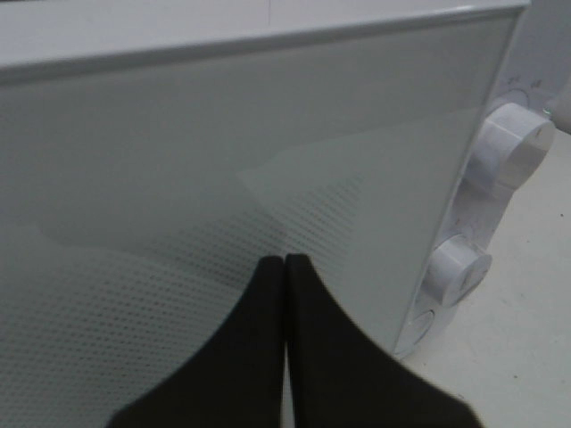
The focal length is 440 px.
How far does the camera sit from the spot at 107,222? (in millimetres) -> 95
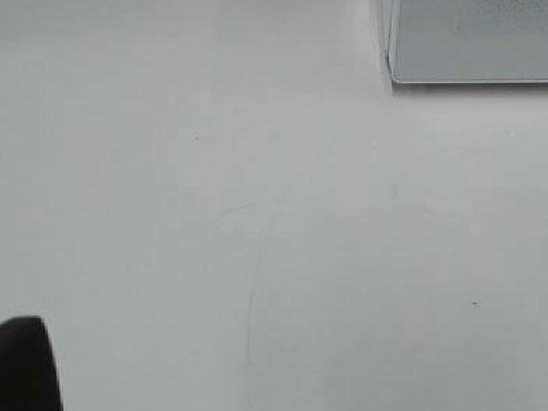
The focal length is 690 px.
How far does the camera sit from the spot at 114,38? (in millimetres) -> 606
